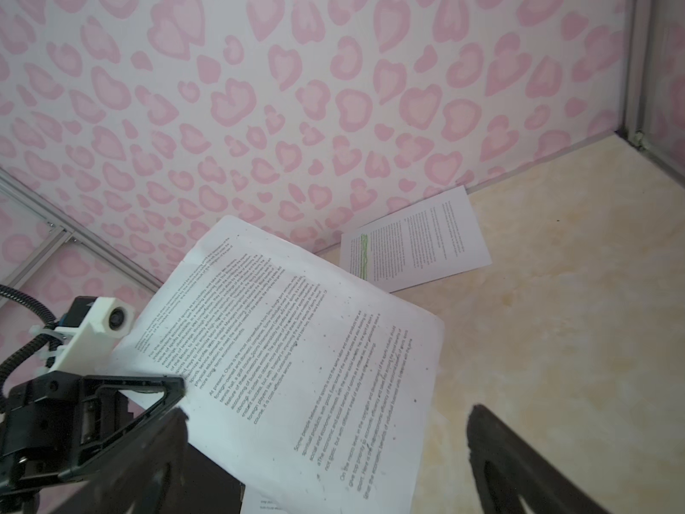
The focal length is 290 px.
How big is the depth gap between the surface at <527, 360> and the surface at <665, 427>?
A) 48 mm B) 26 mm C) 87 mm
Answer: C) 87 mm
Estimate the real-world distance between the green-highlighted sheet at <414, 240> and the surface at <167, 104>.
A) 279 mm B) 551 mm
Answer: B) 551 mm
What depth does the camera see the green-highlighted sheet at <414, 240> at?
A) 89 mm B) 317 mm C) 168 mm D) 599 mm
Answer: D) 599 mm
Estimate the depth separation of the surface at <578, 188> relative to the surface at <328, 272>.
A) 328 mm B) 164 mm C) 653 mm D) 1301 mm
Answer: B) 164 mm
